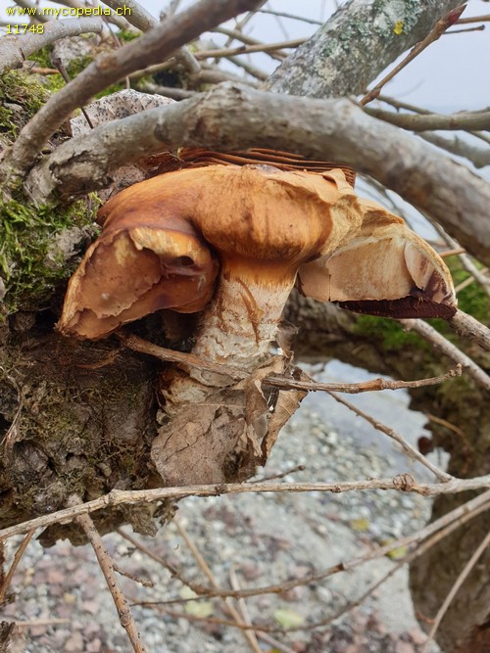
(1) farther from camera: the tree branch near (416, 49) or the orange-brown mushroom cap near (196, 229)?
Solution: The farther one is the tree branch.
